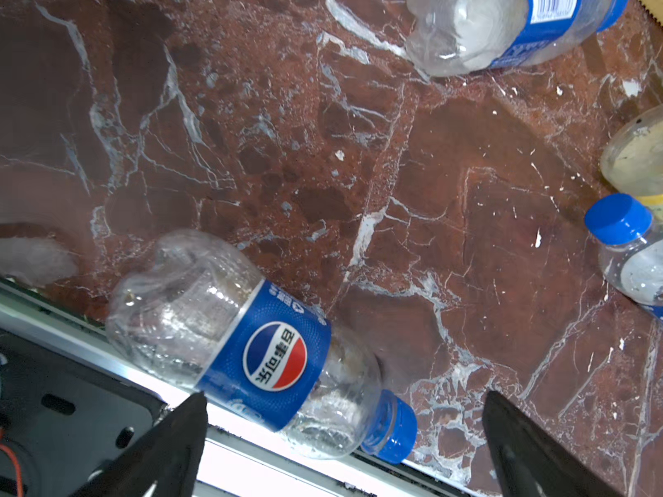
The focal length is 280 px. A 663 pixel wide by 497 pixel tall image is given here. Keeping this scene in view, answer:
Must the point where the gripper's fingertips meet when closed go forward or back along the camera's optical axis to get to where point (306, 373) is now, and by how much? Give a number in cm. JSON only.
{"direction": "forward", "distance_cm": 2.7}

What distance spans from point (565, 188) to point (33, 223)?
35.3 cm

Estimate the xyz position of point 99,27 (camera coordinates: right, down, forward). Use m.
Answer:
(-0.129, -0.115, 0.160)

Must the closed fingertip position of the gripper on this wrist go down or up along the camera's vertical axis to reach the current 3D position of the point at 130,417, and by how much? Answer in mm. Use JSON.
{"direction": "down", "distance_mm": 36}

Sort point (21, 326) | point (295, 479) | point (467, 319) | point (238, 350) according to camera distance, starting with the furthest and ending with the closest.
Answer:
point (467, 319), point (295, 479), point (21, 326), point (238, 350)

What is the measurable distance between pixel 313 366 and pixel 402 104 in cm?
16.7

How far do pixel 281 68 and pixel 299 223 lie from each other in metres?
0.09

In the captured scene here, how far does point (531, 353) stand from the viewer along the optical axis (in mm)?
209

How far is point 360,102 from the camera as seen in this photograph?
186 millimetres

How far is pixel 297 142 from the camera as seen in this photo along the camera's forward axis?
0.586 feet

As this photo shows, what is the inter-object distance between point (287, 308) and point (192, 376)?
0.05 metres

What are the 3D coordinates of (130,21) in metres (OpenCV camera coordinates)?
(-0.114, -0.121, 0.163)

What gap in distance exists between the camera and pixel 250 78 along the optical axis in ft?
0.57

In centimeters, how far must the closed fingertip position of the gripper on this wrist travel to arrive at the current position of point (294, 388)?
3.2

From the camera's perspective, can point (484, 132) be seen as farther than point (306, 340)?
Yes

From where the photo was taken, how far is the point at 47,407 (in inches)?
5.90

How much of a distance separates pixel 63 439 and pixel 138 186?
0.13 meters

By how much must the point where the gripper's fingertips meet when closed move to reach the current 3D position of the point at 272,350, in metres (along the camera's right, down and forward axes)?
(-0.028, -0.011, 0.025)

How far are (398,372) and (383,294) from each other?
0.170 feet

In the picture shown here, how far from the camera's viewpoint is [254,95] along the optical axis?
0.17m

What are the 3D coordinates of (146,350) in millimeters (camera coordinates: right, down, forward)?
(-75, 39, 117)

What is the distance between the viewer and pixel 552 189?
21.4 cm

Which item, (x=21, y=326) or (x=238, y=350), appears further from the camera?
(x=21, y=326)

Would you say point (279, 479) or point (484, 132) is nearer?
point (279, 479)

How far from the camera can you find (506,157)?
0.21 meters

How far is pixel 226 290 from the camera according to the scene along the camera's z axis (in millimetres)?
122

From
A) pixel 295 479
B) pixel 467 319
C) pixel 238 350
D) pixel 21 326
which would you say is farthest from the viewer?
pixel 467 319
